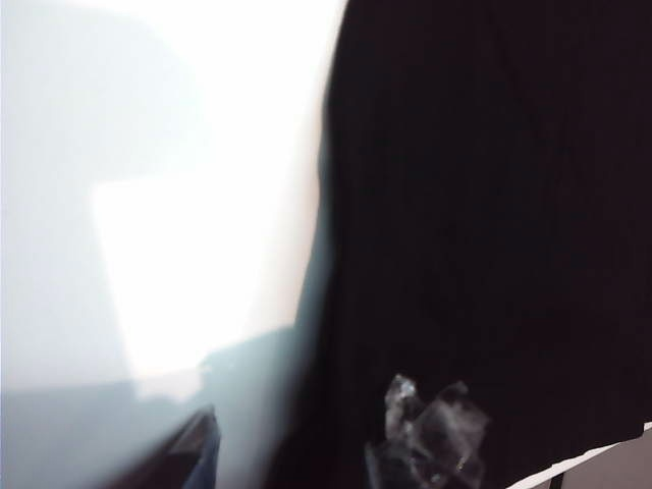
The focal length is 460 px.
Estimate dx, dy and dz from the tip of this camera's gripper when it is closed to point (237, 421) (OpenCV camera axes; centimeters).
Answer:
(-1.4, 0.4, 1.5)

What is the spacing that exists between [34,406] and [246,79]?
0.238 ft

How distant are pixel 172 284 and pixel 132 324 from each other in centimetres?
1.0

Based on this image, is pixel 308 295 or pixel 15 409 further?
pixel 308 295

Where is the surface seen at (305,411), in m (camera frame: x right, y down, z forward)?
(-0.008, 0.045, 0.125)

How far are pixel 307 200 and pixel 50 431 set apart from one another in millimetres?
69

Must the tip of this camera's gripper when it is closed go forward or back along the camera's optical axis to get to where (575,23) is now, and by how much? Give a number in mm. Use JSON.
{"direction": "forward", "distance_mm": 84}

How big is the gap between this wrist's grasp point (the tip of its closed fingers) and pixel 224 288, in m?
0.033

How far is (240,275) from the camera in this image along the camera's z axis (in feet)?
0.339

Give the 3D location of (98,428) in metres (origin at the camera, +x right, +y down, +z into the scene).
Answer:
(-0.045, 0.035, 0.089)

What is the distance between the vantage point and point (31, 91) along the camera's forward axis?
7.2 centimetres

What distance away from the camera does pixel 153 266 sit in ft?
0.296

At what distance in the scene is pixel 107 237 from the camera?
8.4cm

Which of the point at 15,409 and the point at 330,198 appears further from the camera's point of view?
the point at 330,198

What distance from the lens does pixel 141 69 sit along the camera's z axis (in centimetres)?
8.2

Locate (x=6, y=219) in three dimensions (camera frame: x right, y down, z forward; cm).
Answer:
(-5.1, -0.4, 7.3)

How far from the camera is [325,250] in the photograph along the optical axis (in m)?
0.119

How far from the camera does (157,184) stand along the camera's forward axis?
3.45 inches

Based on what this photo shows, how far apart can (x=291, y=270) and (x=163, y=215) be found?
0.113ft

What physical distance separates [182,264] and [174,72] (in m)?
0.037

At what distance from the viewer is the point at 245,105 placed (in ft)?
0.316

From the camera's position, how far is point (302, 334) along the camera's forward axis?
0.119m

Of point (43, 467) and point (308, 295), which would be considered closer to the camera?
point (43, 467)

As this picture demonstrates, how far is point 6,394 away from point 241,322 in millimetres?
45
